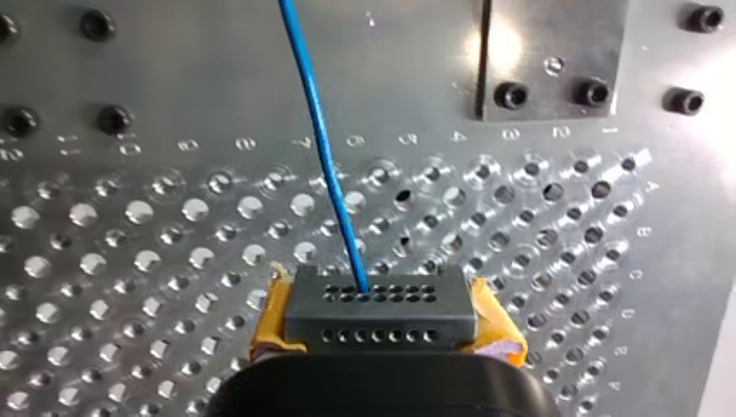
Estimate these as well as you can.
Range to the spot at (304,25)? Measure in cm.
Estimated at 17.9 cm.
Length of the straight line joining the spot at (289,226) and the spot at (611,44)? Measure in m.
Close to 0.136 m.
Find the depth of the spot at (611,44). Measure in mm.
It's 188 mm away.
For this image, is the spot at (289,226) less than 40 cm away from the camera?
Yep.
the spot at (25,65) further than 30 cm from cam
Nope.
